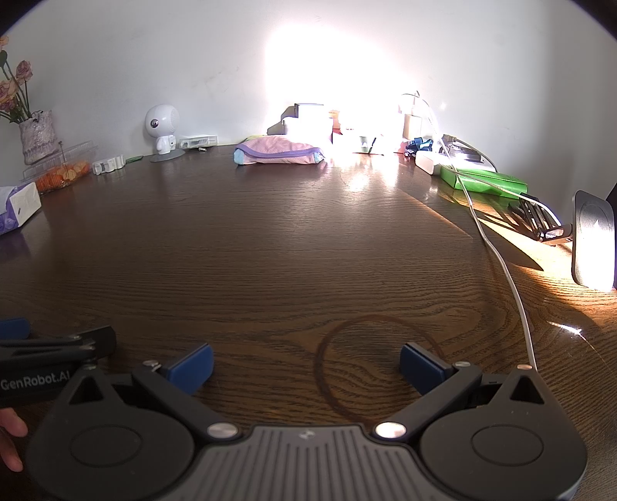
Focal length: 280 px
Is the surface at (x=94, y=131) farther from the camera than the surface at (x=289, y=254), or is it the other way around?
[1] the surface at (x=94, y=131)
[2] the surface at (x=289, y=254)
1
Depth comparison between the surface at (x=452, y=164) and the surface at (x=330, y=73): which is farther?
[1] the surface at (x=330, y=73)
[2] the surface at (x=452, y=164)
1
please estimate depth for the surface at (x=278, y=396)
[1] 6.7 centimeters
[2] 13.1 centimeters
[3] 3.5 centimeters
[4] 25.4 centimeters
2
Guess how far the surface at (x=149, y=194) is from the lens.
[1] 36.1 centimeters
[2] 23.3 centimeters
1
